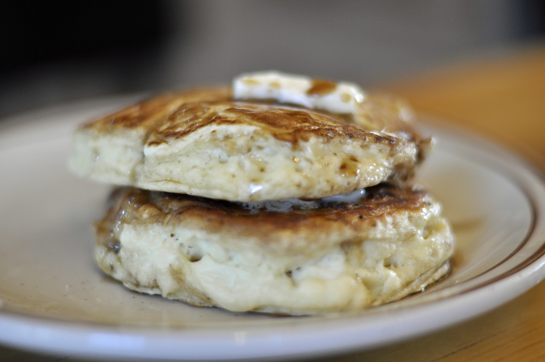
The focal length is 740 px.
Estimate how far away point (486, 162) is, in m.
0.258
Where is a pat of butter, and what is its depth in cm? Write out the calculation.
Location: (299, 91)
Endpoints: (233, 83), (362, 99)
Size in the image = √((362 - 233)² + (99 - 83)²) = 130 px
Actual size ≈ 3.8 cm
Depth = focal length · actual size / size in the image = 740 · 3.8 / 130 = 21.6 cm
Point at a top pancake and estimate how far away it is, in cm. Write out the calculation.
Location: (248, 148)
Endpoints: (76, 145), (428, 148)
Size in the image = √((428 - 76)² + (148 - 145)²) = 352 px
Actual size ≈ 8.9 cm
Depth = focal length · actual size / size in the image = 740 · 8.9 / 352 = 18.7 cm
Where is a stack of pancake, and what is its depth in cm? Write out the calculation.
Location: (266, 197)
Endpoints: (73, 167), (446, 221)
Size in the image = √((446 - 73)² + (221 - 167)²) = 377 px
Actual size ≈ 9.5 cm
Depth = focal length · actual size / size in the image = 740 · 9.5 / 377 = 18.6 cm
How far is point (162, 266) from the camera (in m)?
0.188
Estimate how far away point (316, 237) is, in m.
0.176
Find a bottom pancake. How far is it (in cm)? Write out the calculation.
Location: (275, 248)
Endpoints: (98, 248), (452, 248)
Size in the image = 452 - 98 = 354 px
Actual size ≈ 8.9 cm
Depth = focal length · actual size / size in the image = 740 · 8.9 / 354 = 18.6 cm
